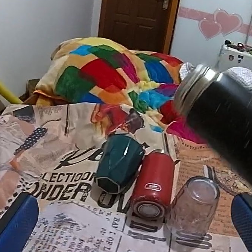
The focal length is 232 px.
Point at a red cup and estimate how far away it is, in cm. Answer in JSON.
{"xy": [151, 190], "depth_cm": 32.8}
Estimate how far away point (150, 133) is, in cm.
63.8
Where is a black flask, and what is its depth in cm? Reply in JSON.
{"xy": [247, 135], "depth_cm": 14.3}
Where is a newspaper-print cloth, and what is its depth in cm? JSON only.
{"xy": [74, 244], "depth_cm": 29.5}
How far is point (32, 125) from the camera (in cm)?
67.9
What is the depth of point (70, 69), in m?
0.818
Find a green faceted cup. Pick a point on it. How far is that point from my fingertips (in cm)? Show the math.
Where the fingertips would meet: at (134, 190), depth ≈ 13.1 cm
Green faceted cup: at (117, 163), depth ≈ 37.0 cm
Ahead = object depth - fingertip depth = 37.0 - 13.1 = 23.9 cm
Right of the fingertips ≈ -2.6 cm
Down from the fingertips ≈ 2.0 cm
Straight-line distance = sqrt(ahead^2 + right^2 + down^2) = sqrt(23.9^2 + (-2.6)^2 + 2.0^2) = 24.1 cm
